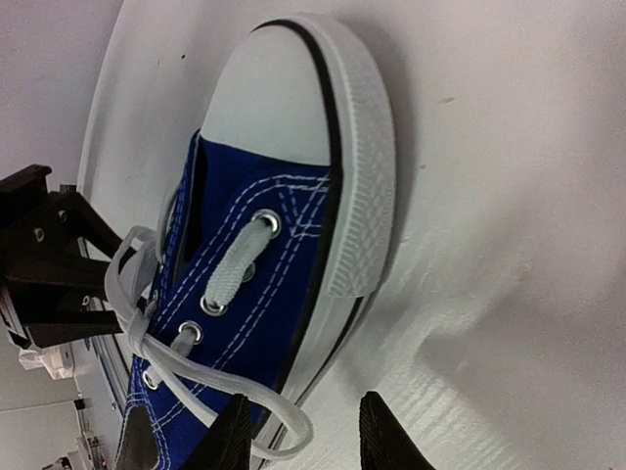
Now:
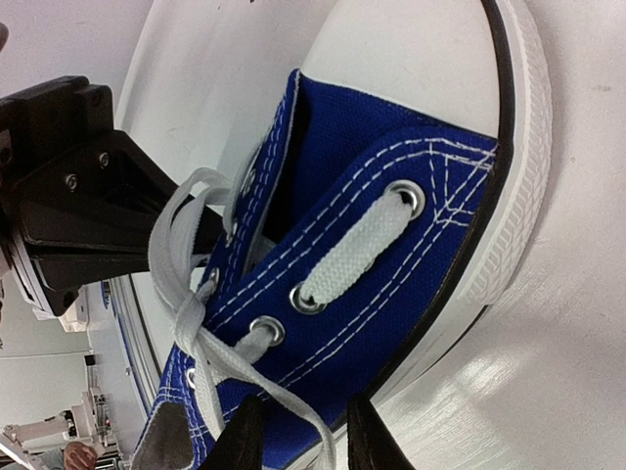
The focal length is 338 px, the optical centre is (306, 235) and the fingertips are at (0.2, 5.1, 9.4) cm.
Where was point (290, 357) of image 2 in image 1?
[211, 351]
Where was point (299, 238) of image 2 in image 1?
[199, 260]
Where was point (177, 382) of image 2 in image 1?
[138, 386]
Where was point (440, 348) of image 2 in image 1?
[331, 333]
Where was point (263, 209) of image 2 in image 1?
[180, 241]
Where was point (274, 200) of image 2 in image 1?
[187, 233]
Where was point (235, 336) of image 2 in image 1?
[170, 338]
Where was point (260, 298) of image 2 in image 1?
[182, 307]
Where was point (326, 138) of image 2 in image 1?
[216, 183]
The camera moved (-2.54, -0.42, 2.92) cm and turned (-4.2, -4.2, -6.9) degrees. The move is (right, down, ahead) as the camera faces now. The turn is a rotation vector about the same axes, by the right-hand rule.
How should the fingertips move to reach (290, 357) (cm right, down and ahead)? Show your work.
Match in image 1: (211, 351)
Lens distortion: too large to triangulate
Depth ≈ 8.8 cm
Right of the camera = (x - centre x) × depth / focal length = (290 - 306) × 8.8 / 338 = -0.4 cm
Down from the camera = (y - centre y) × depth / focal length = (357 - 235) × 8.8 / 338 = 3.2 cm
Offset = (right, down, depth) - fingertips = (-0.4, 3.2, 8.8) - (0.2, 5.1, 9.4) = (-0.6, -1.9, -0.6) cm
Between the fingers? no
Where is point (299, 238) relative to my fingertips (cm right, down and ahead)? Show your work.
Match in image 1: (199, 260)
Lens distortion: small
With the camera's turn undone = (199, 260) rotated by (4.2, 4.2, 6.9) degrees = (225, 224)
Disparity in x = 225 - 299 = -74 px
Pixels from centre = 225 - 306 = -81 px
Depth = (focal length × move right - pixels from centre × move ahead) / disparity = (338 × (-2.54) - (-81) × 2.92) / (-74) = (-858.52 - (-236.52)) / (-74) = -622 / (-74) = 8.4 cm
Right of the camera = (x - centre x) × depth / focal length = (299 - 306) × 8.4 / 338 = -0.2 cm
Down from the camera = (y - centre y) × depth / focal length = (238 - 235) × 8.4 / 338 = 0.1 cm
Offset = (right, down, depth) - fingertips = (-0.2, 0.1, 8.4) - (0.2, 5.1, 9.4) = (-0.4, -5.0, -1.0) cm
Between the fingers? no
